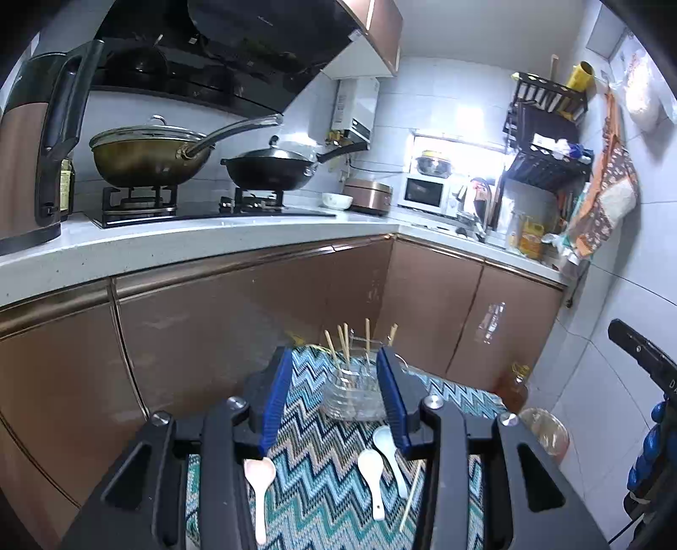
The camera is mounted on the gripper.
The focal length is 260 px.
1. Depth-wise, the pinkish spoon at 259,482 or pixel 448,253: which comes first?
The pinkish spoon at 259,482.
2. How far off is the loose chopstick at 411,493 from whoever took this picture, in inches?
12.3 inches.
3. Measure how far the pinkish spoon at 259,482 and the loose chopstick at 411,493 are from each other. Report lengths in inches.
9.6 inches.
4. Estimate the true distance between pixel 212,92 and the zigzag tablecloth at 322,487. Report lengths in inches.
44.5 inches.
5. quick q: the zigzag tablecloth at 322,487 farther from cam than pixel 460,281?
Nope.
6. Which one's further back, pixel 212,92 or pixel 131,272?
Pixel 212,92.
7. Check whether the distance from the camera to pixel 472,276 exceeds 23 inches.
Yep.
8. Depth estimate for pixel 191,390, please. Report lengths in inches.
15.6 inches.
